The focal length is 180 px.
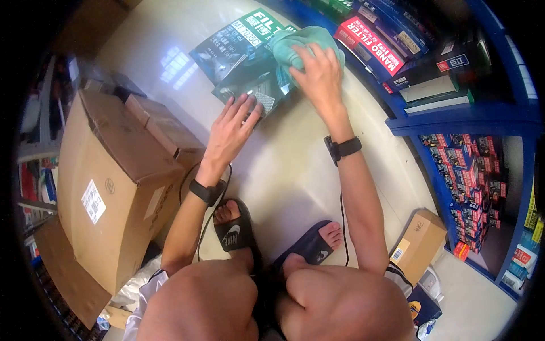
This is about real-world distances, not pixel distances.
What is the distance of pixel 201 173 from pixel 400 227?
2.431 feet

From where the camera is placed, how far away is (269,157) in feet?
1.716

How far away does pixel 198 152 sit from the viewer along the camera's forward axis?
0.430 m

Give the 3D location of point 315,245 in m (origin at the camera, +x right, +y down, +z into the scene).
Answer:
(0.108, 0.221, 0.531)

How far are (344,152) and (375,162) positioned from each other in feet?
1.059

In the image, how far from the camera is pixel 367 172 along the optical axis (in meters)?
0.307

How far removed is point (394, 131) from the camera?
1.640 ft

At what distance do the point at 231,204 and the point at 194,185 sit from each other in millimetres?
175

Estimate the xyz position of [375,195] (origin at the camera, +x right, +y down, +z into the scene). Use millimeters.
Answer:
(179, 35, 300)

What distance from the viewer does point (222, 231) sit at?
50.0 centimetres

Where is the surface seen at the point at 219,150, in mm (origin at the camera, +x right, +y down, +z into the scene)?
(-128, -56, 337)

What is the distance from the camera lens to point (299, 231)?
22.12 inches

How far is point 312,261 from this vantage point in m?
0.515

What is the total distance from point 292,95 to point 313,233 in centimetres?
44.7

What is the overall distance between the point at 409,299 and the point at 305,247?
67.6cm

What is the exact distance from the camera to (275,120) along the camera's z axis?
506 millimetres

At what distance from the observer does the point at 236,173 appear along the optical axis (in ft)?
1.723

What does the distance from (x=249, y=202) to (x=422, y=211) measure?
70.1 centimetres
